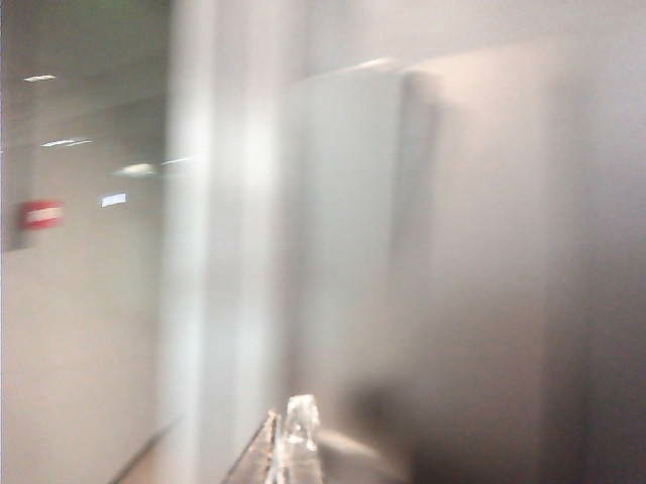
range to the spot at pixel (299, 457) (m) = 0.081
